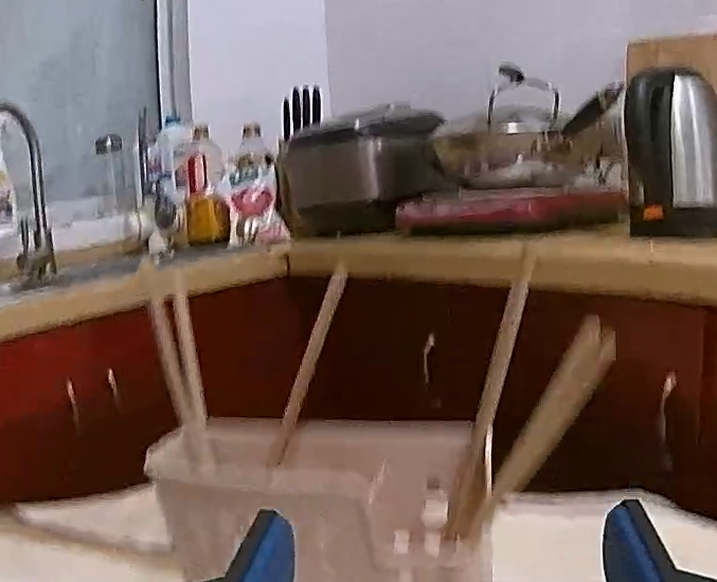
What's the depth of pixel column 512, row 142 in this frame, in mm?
approx. 966 millimeters
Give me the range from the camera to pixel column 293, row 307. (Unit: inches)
approx. 44.2 inches
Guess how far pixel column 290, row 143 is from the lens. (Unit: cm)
approx. 125.0 centimeters
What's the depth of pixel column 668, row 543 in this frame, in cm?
approx. 45.1 centimeters
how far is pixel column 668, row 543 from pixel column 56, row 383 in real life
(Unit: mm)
approx. 797 millimeters
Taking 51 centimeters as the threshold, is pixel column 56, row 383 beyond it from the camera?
yes
